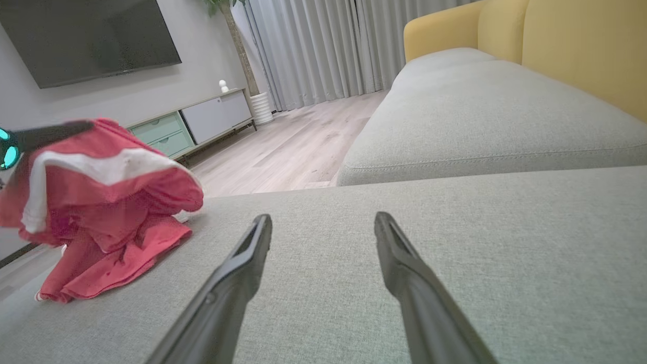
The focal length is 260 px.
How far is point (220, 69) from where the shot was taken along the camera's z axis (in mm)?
3080

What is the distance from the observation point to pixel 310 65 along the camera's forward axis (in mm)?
3637

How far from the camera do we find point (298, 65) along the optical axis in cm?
368.2

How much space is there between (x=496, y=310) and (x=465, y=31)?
264.9cm

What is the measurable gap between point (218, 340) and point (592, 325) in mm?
191

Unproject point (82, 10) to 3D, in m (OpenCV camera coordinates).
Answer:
(-1.738, -1.249, 1.816)

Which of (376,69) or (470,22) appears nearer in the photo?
(470,22)

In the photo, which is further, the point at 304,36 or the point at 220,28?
the point at 304,36

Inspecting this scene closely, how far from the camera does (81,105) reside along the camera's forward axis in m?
1.828

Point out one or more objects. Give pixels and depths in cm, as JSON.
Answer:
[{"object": "garment", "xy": [100, 201], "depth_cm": 30.1}, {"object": "low cabinet", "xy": [204, 123], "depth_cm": 240.5}, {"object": "wall screen", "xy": [84, 34], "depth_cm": 181.9}, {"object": "yellow backrest", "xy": [586, 39], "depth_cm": 65.4}]

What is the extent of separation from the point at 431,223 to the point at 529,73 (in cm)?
85.9

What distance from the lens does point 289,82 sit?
12.571 feet

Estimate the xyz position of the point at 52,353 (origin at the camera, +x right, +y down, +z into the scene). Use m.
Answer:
(-0.254, 0.159, 0.210)

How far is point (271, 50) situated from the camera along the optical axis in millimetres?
3700

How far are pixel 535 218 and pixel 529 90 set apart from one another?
1.877ft

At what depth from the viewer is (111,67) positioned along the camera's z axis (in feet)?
6.473

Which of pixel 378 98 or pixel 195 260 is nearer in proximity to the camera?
pixel 195 260

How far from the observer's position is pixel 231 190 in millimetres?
1550
